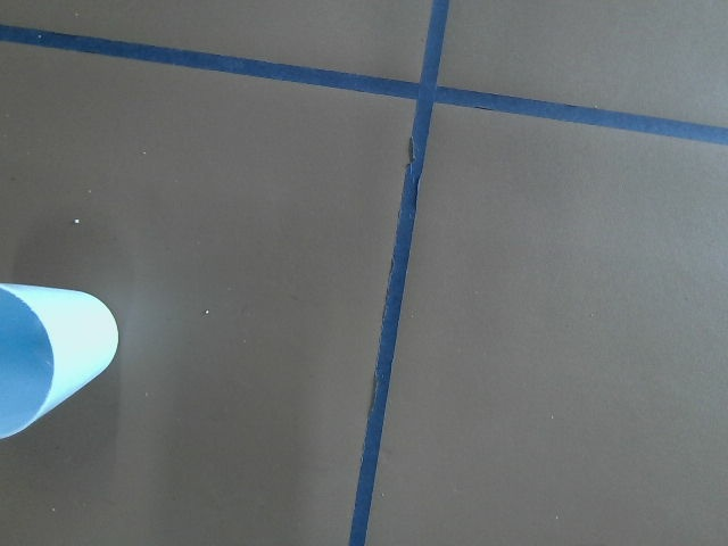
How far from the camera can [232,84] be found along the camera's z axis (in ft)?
1.07

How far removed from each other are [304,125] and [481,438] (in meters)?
0.23

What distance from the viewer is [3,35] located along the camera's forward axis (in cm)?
32.9

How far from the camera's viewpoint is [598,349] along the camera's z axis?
328mm

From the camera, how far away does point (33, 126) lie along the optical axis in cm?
33.1

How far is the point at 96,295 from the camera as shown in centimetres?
33.4

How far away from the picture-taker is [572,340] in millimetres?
328

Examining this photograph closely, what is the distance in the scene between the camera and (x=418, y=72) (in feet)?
1.07

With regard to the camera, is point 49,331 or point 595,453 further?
point 595,453

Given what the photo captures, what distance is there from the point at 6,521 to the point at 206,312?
191 mm

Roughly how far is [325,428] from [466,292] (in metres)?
0.12

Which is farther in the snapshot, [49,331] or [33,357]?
[33,357]

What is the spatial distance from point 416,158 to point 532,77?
8.6 centimetres

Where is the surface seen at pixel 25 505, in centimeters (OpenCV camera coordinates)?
(-22.0, 15.2, 33.9)

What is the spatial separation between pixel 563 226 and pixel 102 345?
0.939ft

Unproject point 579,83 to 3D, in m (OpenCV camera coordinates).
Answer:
(0.132, -0.116, 0.323)

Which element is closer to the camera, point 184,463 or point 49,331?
point 49,331

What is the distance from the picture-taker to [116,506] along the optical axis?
338 mm

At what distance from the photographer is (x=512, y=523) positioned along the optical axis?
333 mm

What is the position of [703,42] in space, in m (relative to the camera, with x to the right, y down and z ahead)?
(0.207, -0.140, 0.321)

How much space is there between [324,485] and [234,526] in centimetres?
6.4
